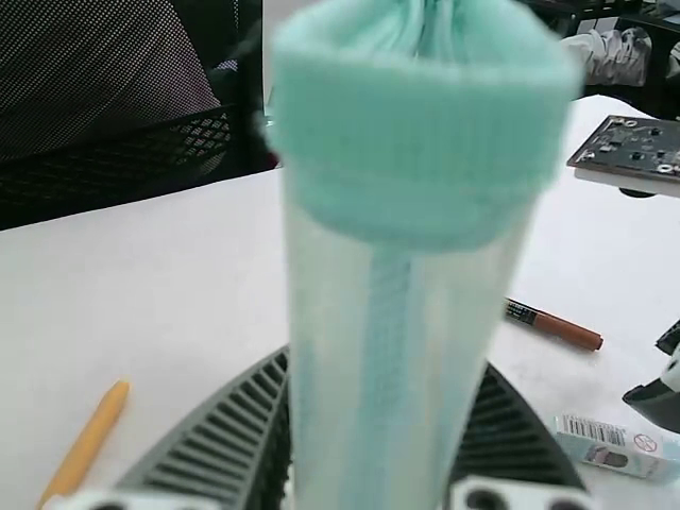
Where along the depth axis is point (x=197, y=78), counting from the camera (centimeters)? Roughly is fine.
69 cm
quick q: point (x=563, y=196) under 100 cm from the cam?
yes
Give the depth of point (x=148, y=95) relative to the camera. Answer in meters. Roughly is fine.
0.65 m
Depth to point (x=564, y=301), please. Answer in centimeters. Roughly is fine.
35 cm
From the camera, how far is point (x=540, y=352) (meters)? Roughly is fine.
0.31 m
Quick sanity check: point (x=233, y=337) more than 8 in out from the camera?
yes
